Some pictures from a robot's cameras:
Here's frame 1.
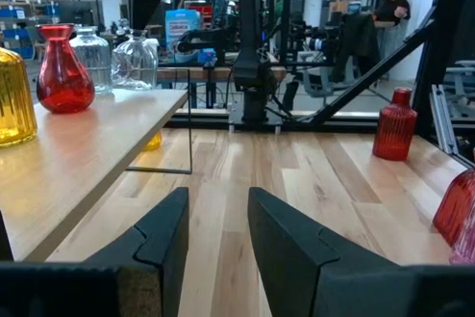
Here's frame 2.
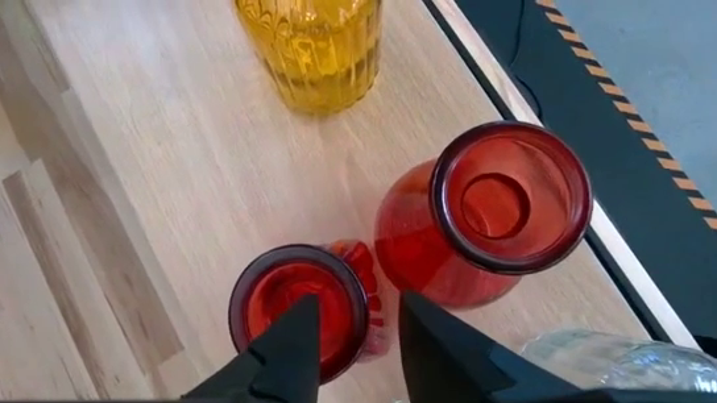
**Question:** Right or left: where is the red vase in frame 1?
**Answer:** left

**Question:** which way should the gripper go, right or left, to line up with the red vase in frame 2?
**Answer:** right

